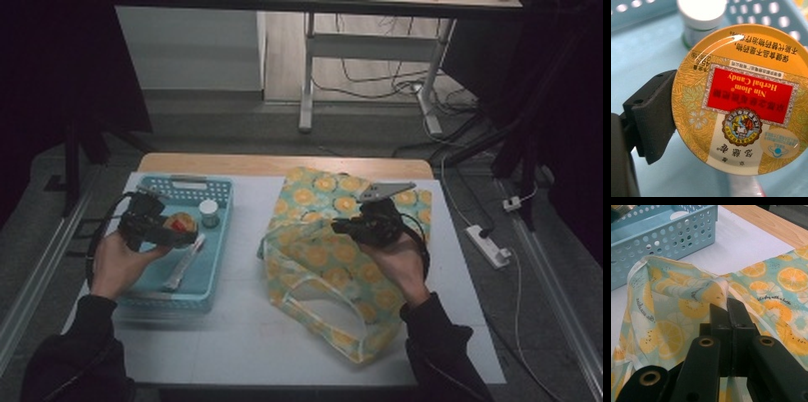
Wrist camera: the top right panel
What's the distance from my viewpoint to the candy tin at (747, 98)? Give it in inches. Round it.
3 in.

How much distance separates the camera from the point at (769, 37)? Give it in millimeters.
75 mm.

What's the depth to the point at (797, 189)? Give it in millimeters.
164 mm.

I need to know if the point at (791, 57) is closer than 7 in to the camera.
Yes.

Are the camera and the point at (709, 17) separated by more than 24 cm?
No.

